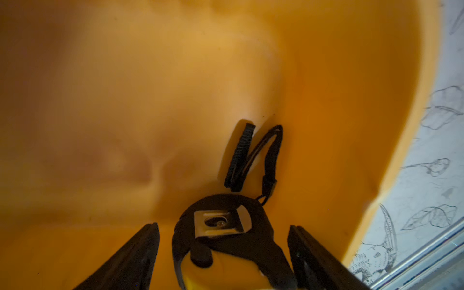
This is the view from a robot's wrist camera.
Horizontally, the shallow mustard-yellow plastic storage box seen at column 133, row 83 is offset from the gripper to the left.
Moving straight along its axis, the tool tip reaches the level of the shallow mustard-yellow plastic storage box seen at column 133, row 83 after 0.04 meters.
